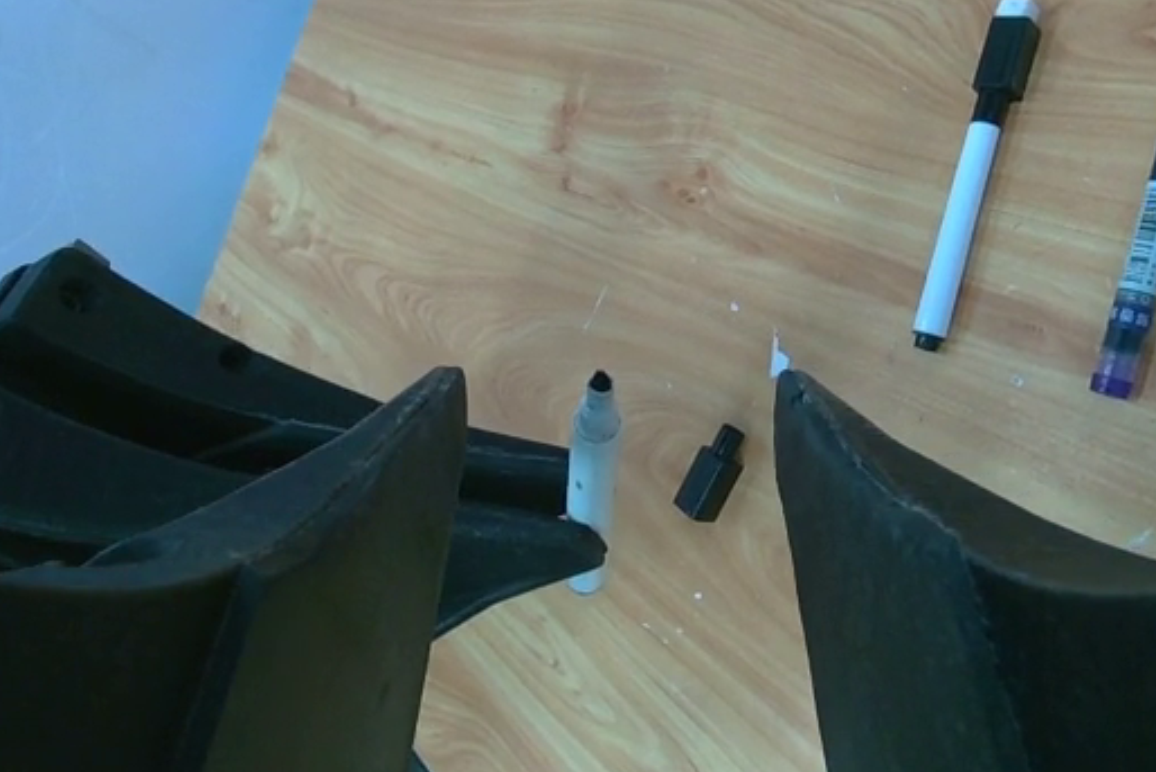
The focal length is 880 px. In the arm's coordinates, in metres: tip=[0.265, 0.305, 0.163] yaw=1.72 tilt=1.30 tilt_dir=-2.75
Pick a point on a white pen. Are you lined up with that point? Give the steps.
White pen: at (1015, 32)
Going straight down, the gripper lands at: (593, 389)
Offset right in the picture ≈ 0.046 m
Offset up in the picture ≈ 0.125 m
Picture right, in the arm's axes = (cos(yaw), sin(yaw)) = (cos(1.72), sin(1.72)) = (-0.149, 0.989)
Picture up, in the arm's axes = (-sin(yaw), cos(yaw)) = (-0.989, -0.149)
Move = offset right × picture right + offset up × picture up = 0.046 × (-0.149, 0.989) + 0.125 × (-0.989, -0.149) = (-0.130, 0.027) m
Goal = tip + move = (0.265, 0.305) + (-0.130, 0.027) = (0.135, 0.332) m
Length of the move = √((-0.130)² + 0.027²) = 0.133 m
Lined up (within 0.02 m)? 0.133 ≥ 0.02, so no
